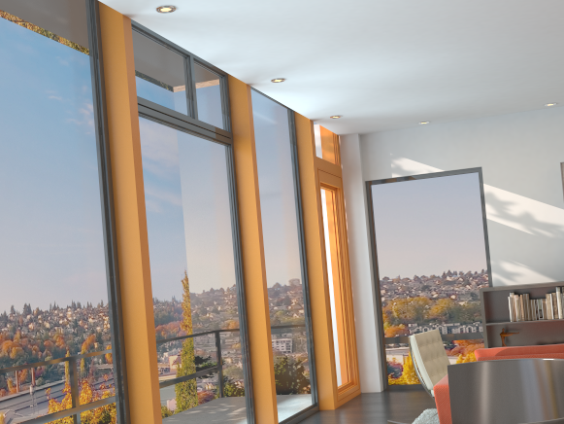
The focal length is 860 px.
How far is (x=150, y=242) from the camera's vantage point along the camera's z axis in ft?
19.5

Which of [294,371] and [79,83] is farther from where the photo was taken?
[294,371]

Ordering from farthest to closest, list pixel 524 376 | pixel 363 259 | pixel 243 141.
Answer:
pixel 363 259 > pixel 243 141 > pixel 524 376

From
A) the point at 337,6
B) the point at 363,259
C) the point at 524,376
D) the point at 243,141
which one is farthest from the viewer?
the point at 363,259

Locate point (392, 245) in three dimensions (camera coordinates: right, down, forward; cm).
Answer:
(136, 41, 1061)

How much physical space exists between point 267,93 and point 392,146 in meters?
2.96

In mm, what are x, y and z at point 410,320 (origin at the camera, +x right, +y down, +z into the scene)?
(1559, 1321, 10483)

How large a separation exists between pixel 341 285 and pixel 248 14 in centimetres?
520

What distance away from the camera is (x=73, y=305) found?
491 cm

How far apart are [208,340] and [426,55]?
294 centimetres

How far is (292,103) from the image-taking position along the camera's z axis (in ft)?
28.1

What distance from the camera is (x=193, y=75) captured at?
22.7 ft

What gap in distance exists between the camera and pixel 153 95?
20.5ft

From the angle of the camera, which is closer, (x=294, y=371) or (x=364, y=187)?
(x=294, y=371)

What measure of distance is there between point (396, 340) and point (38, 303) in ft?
21.6

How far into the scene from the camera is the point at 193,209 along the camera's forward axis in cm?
669

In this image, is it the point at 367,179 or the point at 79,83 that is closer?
the point at 79,83

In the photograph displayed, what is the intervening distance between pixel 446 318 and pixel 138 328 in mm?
5809

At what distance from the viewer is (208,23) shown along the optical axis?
5849 mm

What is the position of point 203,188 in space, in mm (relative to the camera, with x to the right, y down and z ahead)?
(-633, -190, 6922)

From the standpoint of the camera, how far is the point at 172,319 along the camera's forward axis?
241 inches

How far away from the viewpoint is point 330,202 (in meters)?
10.3

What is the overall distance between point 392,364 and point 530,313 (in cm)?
186
